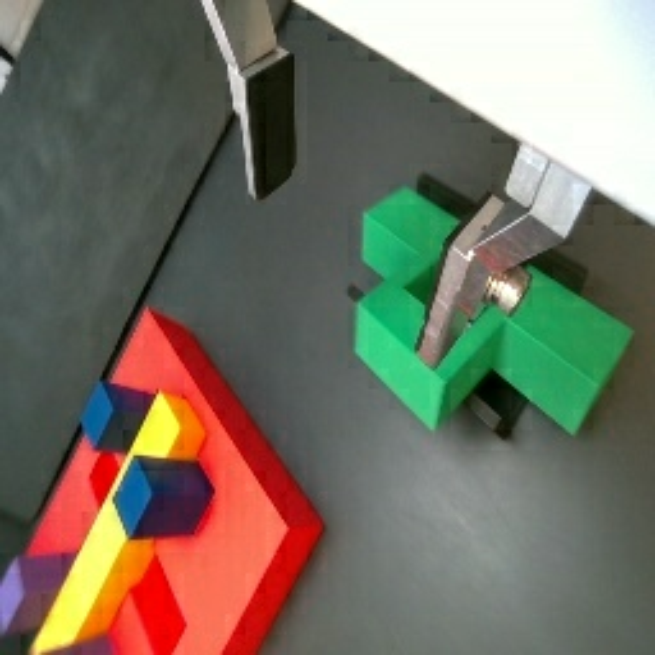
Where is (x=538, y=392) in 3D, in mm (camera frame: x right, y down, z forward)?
(121, 26, 221)

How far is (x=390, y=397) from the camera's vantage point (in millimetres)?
307

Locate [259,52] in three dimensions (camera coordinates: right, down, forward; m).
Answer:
(-0.022, -0.077, 0.146)

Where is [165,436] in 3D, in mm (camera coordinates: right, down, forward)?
(-118, 61, 305)

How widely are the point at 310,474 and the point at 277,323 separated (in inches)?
4.36

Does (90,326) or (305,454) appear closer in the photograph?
(305,454)

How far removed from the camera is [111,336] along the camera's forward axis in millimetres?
489

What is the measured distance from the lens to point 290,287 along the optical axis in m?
0.380

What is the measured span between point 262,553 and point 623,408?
0.235 m

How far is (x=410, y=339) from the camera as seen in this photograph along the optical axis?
21.2 cm

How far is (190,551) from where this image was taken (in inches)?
12.01

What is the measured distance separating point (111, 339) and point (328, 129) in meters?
0.322

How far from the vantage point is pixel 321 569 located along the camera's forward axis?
12.05 inches

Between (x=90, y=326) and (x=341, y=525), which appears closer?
(x=341, y=525)

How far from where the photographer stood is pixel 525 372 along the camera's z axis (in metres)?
0.223

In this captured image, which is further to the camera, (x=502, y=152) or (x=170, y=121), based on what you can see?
(x=170, y=121)

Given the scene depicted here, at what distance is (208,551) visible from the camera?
297 millimetres

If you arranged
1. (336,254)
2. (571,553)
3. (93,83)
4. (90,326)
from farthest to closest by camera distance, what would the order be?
(90,326) > (93,83) > (336,254) > (571,553)

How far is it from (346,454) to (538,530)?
0.444 feet

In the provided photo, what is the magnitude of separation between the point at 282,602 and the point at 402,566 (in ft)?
0.332

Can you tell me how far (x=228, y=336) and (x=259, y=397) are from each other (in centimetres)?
6.7

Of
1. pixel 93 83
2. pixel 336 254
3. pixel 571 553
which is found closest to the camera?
pixel 571 553

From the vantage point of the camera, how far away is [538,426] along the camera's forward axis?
0.831 ft
